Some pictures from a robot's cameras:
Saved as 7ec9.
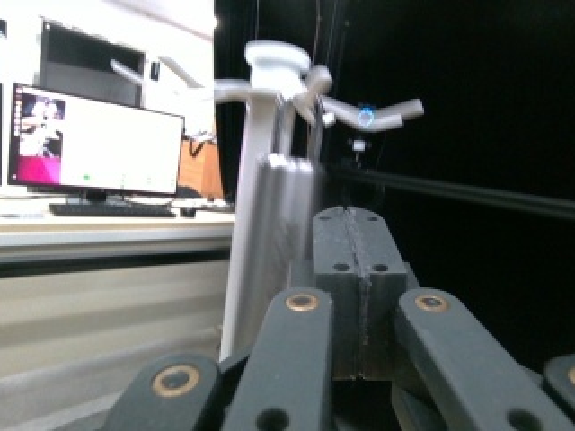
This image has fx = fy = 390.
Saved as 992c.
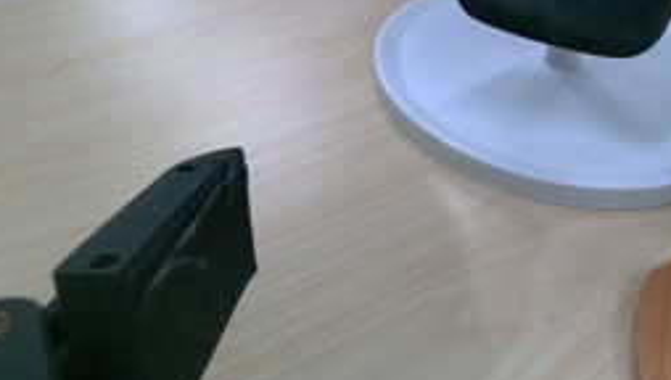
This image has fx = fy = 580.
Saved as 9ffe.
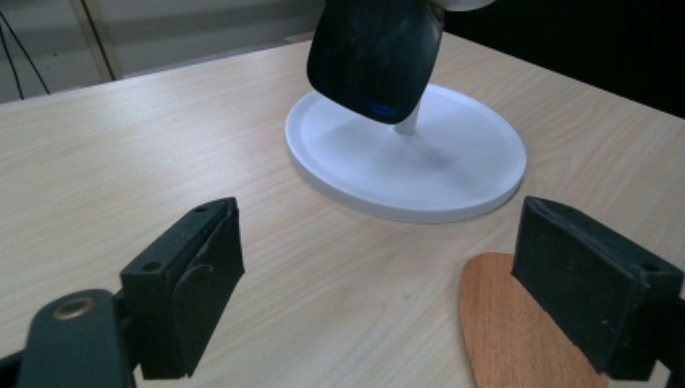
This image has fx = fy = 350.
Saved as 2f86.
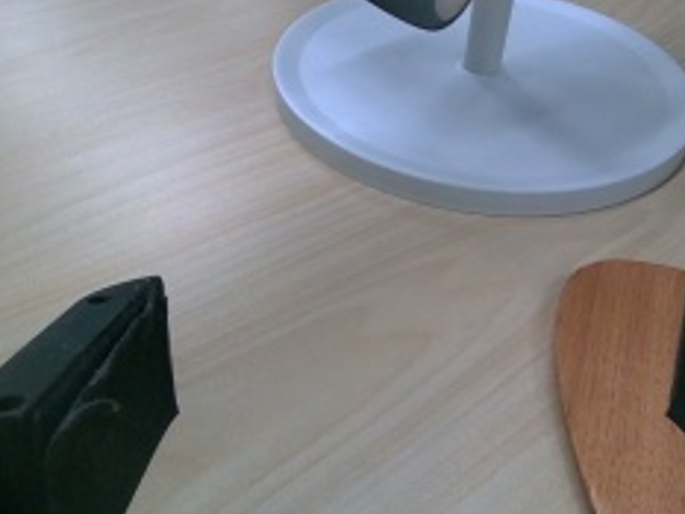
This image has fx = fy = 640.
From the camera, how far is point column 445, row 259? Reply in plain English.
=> The distance between the camera and point column 445, row 259 comes out to 0.23 m.
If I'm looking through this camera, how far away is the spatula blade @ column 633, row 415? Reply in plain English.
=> Measured from the camera, the spatula blade @ column 633, row 415 is 0.18 m away.
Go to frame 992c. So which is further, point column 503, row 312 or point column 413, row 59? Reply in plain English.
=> Depth comparison of point column 503, row 312 and point column 413, row 59: the farther is point column 413, row 59.
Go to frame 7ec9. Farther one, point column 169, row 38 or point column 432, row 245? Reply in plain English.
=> Measured from the camera, the farther of point column 169, row 38 and point column 432, row 245 is point column 169, row 38.
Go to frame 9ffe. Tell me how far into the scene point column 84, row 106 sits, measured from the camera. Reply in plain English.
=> Along the camera's viewing axis, point column 84, row 106 is 0.33 m out.
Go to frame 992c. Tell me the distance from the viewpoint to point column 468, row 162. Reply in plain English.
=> The range from the camera to point column 468, row 162 is 0.25 m.
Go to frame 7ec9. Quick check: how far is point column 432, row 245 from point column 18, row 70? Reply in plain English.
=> The segment joining point column 432, row 245 and point column 18, row 70 has a length of 3.83 m.
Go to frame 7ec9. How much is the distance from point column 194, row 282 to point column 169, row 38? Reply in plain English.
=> The straight-line distance between point column 194, row 282 and point column 169, row 38 is 3.45 m.
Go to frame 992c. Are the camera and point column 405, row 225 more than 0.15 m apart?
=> Yep.
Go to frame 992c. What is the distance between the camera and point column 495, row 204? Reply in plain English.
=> The depth of point column 495, row 204 is 0.24 m.
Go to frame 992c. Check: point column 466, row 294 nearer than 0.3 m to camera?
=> Yep.
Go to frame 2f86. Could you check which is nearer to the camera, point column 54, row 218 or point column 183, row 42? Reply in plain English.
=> Weighing point column 54, row 218 against point column 183, row 42 for camera distance, the nearer is point column 54, row 218.
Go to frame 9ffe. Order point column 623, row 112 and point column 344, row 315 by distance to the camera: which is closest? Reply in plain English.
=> The nearer to the camera, of point column 623, row 112 and point column 344, row 315, is point column 344, row 315.
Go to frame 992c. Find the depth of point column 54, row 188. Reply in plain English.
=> The depth at point column 54, row 188 is 0.26 m.
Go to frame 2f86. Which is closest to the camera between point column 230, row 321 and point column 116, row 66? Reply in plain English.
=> Point column 230, row 321 and point column 116, row 66 differ in depth, and the closer of them is point column 230, row 321.
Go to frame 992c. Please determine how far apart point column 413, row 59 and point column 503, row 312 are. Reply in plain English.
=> As the crow flies, point column 413, row 59 to point column 503, row 312 is 0.16 m.
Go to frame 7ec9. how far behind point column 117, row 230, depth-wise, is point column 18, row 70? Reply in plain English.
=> Subtracting the depth of point column 117, row 230 from that of point column 18, row 70 gives 2.13 m.
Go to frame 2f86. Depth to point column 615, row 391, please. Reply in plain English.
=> Point column 615, row 391 is at a depth of 0.18 m.
